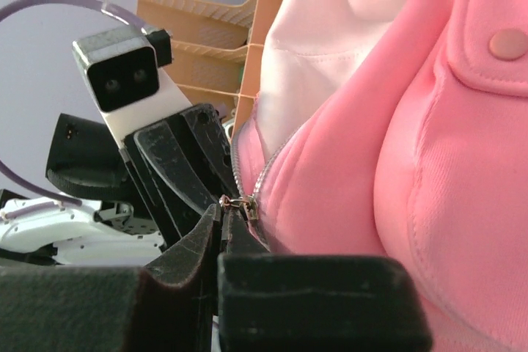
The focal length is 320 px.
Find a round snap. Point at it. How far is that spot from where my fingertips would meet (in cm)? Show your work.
Where the fingertips would meet: at (226, 214), depth ~ 14.9 cm
Round snap: at (510, 42), depth ~ 12.5 cm
Forward = object depth - fingertip depth = 12.5 - 14.9 = -2.4 cm
Right of the fingertips ~ 11.4 cm
Down from the fingertips ~ -7.1 cm
Distance = sqrt(forward**2 + right**2 + down**2) = sqrt((-2.4)**2 + 11.4**2 + (-7.1)**2) = 13.6 cm
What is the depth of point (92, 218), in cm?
34.6
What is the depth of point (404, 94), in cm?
15.2
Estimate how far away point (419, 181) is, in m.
0.130
